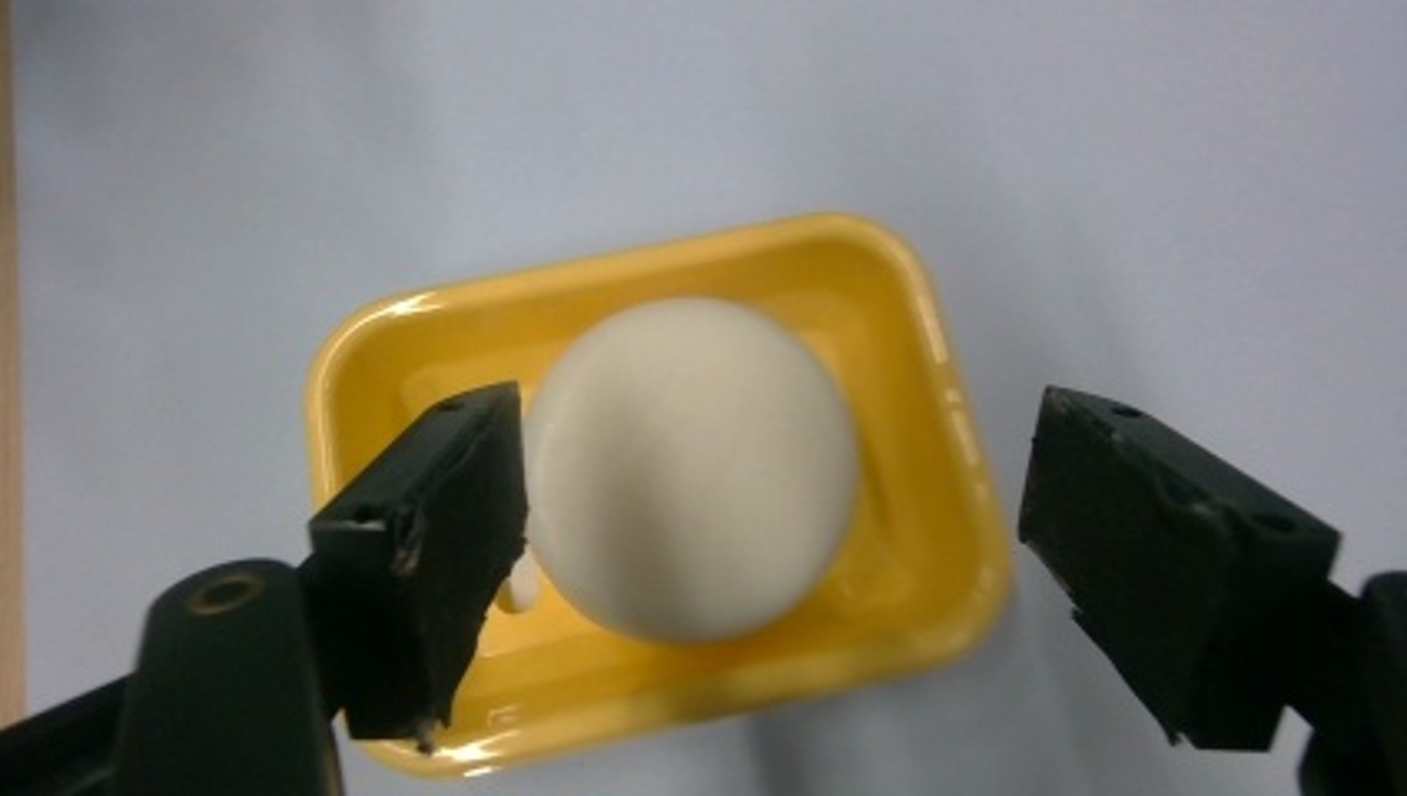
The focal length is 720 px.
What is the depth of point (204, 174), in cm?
19.4
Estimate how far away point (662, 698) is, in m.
0.133
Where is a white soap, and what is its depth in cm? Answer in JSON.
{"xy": [685, 429], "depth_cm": 13.2}
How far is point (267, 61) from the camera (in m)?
0.202
